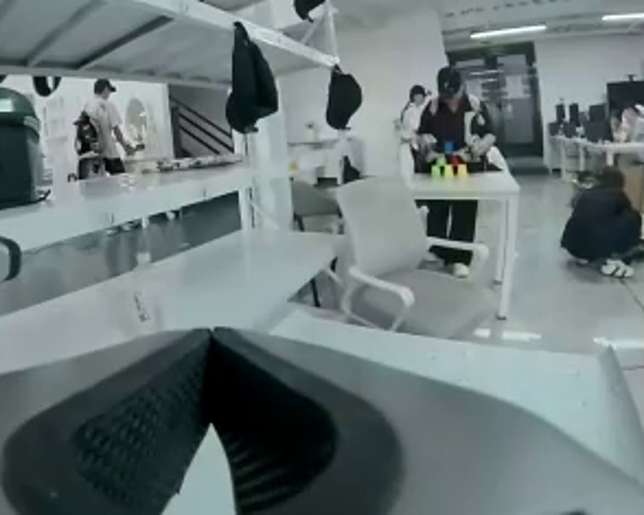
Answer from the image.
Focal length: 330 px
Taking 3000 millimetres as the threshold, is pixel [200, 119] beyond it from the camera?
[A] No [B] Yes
B
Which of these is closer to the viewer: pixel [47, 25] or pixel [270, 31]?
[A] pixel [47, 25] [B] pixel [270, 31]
A
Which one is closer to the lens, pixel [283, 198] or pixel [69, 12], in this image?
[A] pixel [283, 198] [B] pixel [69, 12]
B
